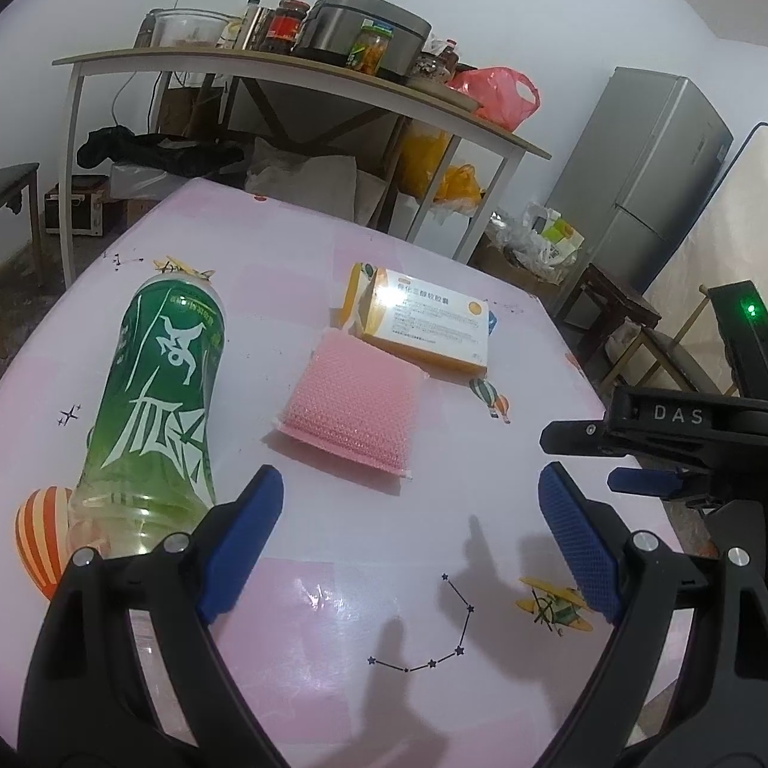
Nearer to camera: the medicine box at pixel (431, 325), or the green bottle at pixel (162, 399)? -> The closer one is the green bottle.
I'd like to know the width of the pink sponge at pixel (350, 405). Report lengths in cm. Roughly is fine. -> Approximately 8 centimeters.
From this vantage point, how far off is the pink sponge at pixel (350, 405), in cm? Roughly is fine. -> Close to 22 centimeters.
